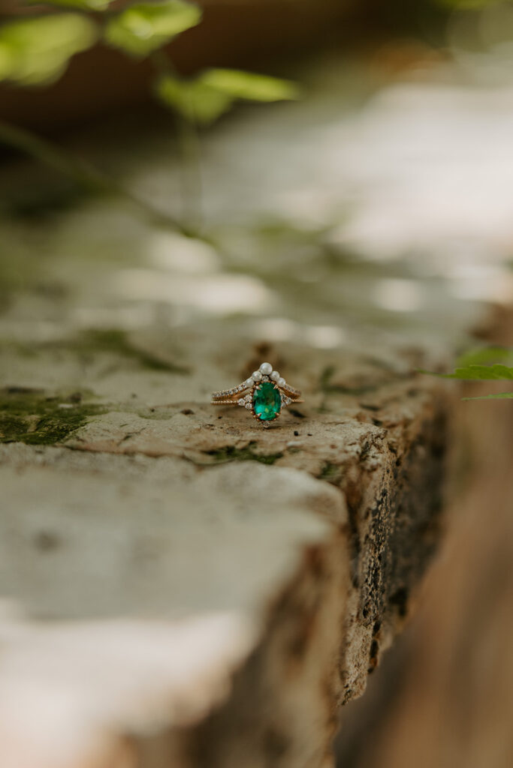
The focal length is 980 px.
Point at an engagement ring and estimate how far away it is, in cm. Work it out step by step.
Location: (261, 394)
Endpoints: (212, 397), (300, 392)
Apparent span = sqrt((300 - 212)^2 + (397 - 392)^2) = 88 px
Actual span ≈ 2.0 cm
Distance from the camera = focal length * actual span / apparent span = 980 * 2.0 / 88 = 22.3 cm
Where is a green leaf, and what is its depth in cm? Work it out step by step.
Location: (250, 85)
Endpoints: (200, 77), (300, 94)
Apparent span = sqrt((300 - 200)^2 + (94 - 77)^2) = 101 px
Actual span ≈ 2.8 cm
Distance from the camera = focal length * actual span / apparent span = 980 * 2.8 / 101 = 27.2 cm
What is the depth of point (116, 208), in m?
0.335
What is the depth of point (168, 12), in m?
0.253
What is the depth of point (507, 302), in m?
0.277
